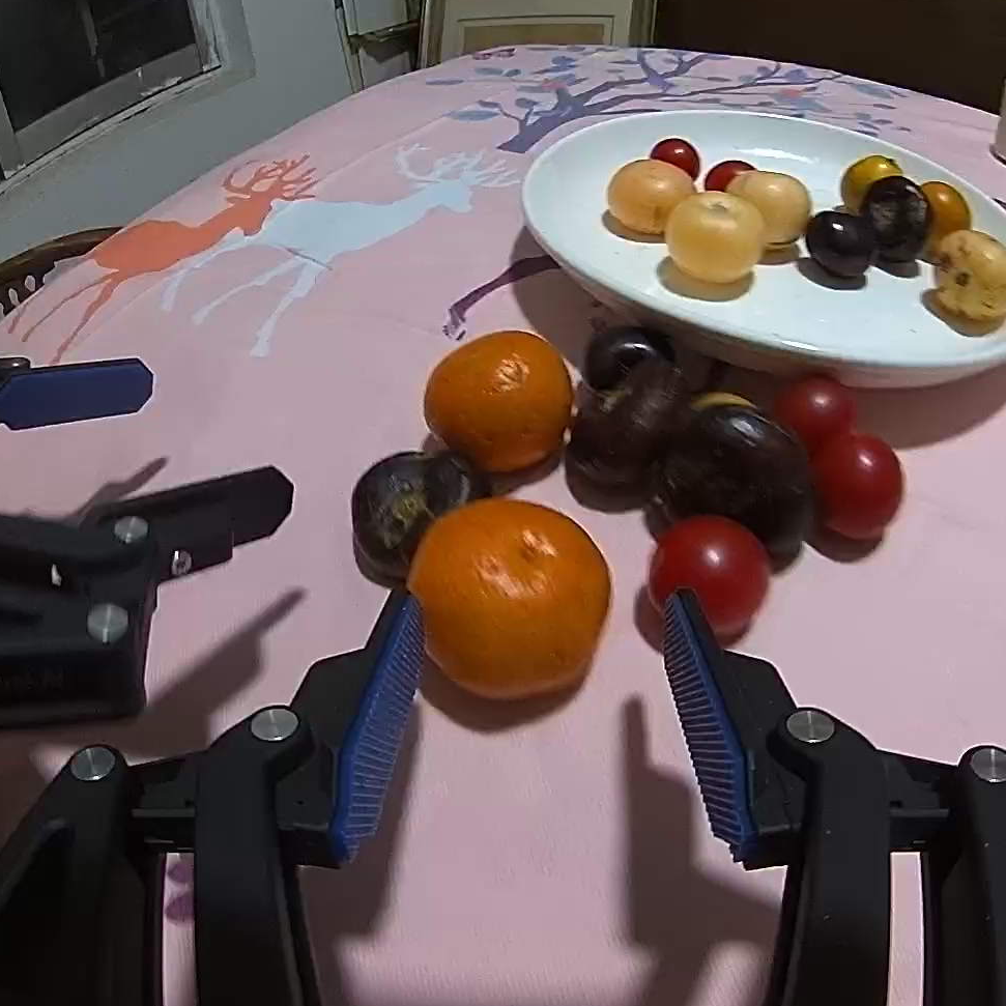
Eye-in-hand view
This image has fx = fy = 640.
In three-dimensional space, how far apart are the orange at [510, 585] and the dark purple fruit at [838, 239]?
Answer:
214 millimetres
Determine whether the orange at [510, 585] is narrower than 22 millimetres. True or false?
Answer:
false
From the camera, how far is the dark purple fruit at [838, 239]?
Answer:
247 millimetres
